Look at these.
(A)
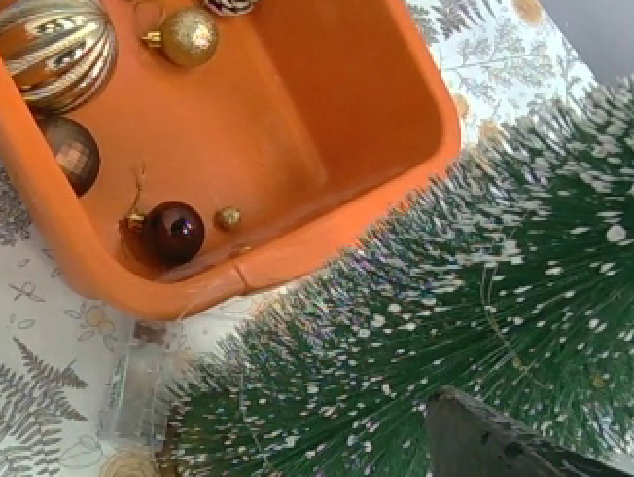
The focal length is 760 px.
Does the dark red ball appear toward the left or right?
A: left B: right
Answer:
A
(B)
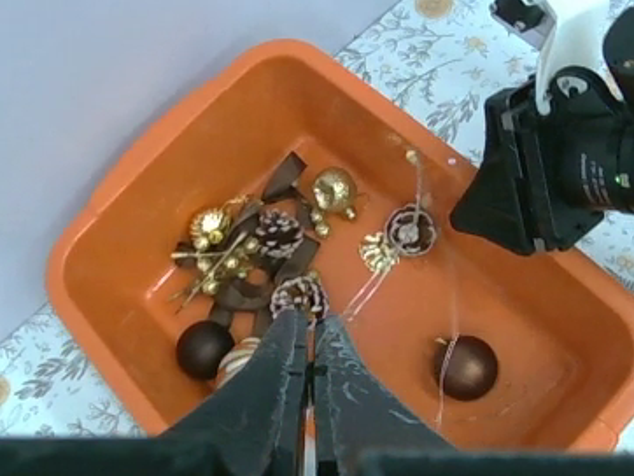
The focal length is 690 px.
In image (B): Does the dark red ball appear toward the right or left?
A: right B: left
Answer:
B
